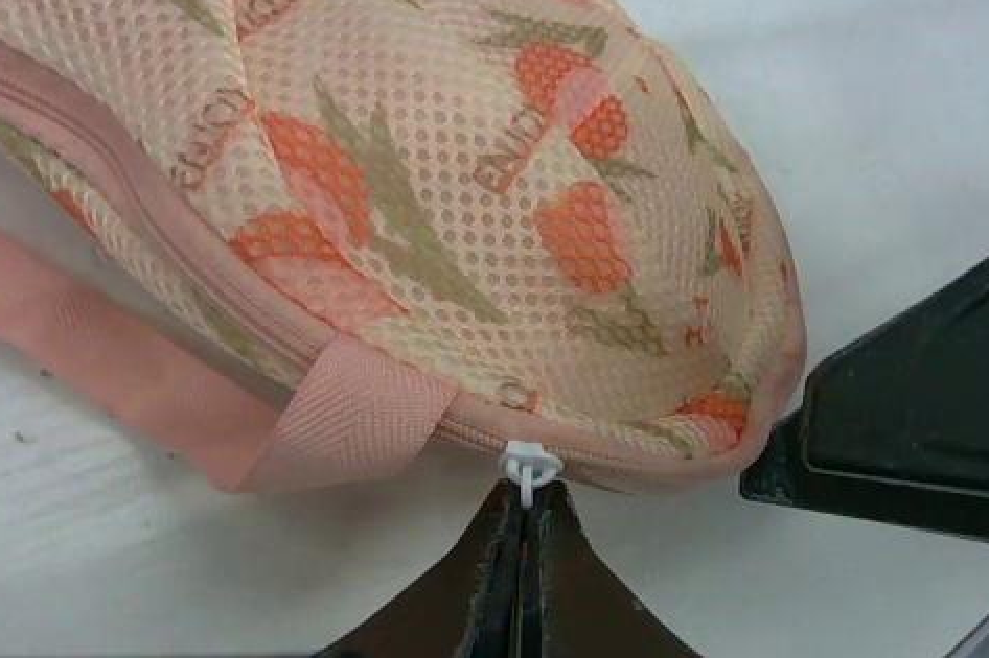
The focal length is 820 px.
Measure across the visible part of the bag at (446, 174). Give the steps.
Physical size ~ 14.4 cm
Edge pixels: (30, 174), (755, 174)
Size in pixels = 755 - 30 = 725 px
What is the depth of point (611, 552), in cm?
23.1
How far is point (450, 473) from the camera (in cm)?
21.5
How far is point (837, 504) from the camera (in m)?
0.17
